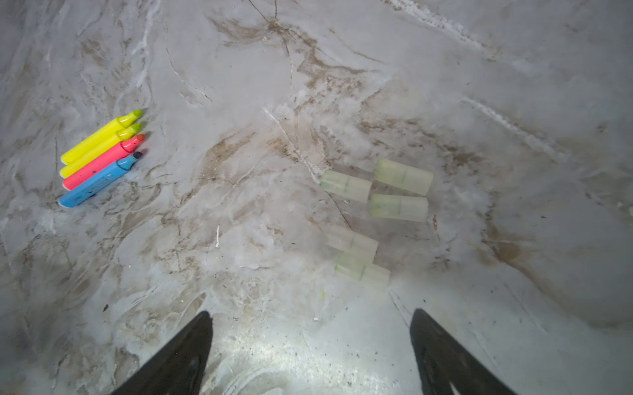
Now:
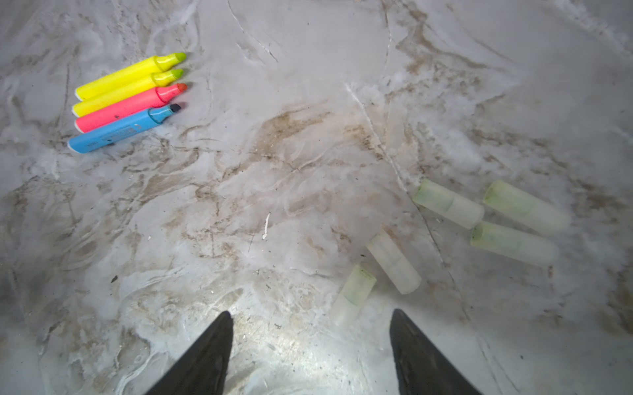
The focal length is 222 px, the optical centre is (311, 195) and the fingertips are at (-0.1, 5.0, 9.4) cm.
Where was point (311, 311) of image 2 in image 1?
[259, 299]
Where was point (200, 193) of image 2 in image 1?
[165, 220]
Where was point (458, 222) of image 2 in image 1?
[357, 199]
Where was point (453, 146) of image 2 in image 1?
[349, 139]
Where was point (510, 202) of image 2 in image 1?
[389, 174]
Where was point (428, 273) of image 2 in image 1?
[344, 246]
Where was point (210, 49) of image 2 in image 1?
[161, 102]
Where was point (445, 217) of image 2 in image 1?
[348, 197]
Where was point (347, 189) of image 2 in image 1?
[275, 191]
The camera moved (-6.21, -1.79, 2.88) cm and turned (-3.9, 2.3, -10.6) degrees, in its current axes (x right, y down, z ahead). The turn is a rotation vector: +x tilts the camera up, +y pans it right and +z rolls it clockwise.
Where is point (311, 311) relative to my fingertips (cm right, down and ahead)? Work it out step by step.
Match in image 1: (259, 299)
Lens distortion: small
With the camera's turn undone = (259, 299) rotated by (3.9, -2.3, 10.6) degrees = (234, 270)
Shift in x = 234 − 311 = -77 px
Pixels from centre = 234 − 311 = -77 px
Depth = (focal length × move right − pixels from centre × move ahead) / shift = (222 × (-6.21) − (-77) × 2.88) / (-77) = (-1378.62 − (-221.76)) / (-77) = -1156.86 / (-77) = 15.0 cm
Right of the camera ≈ 0.0 cm
Down from the camera ≈ 7.4 cm
From the fingertips = (right, down, depth) − fingertips = (0.0, 7.4, 15.0) − (-0.1, 5.0, 9.4) = (0.1, 2.4, 5.6) cm
If I closed now, would that point be between the fingertips? no
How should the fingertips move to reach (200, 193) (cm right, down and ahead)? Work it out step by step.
Match in image 1: (165, 220)
Lens distortion: small
With the camera's turn undone = (165, 220) rotated by (3.9, -2.3, 10.6) degrees = (151, 177)
Shift in x = 151 − 200 = -49 px
Pixels from centre = 151 − 311 = -160 px
Depth = (focal length × move right − pixels from centre × move ahead) / shift = (222 × (-6.21) − (-160) × 2.88) / (-49) = (-1378.62 − (-460.8)) / (-49) = -917.82 / (-49) = 18.7 cm
Right of the camera = (x − centre x) × depth / focal length = (200 − 311) × 18.7 / 222 = -9.3 cm
Down from the camera = (y − centre y) × depth / focal length = (193 − 195) × 18.7 / 222 = -0.2 cm
From the fingertips = (right, down, depth) − fingertips = (-9.3, -0.2, 18.7) − (-0.1, 5.0, 9.4) = (-9.2, -5.2, 9.3) cm
If I closed now, would that point be between the fingertips? no
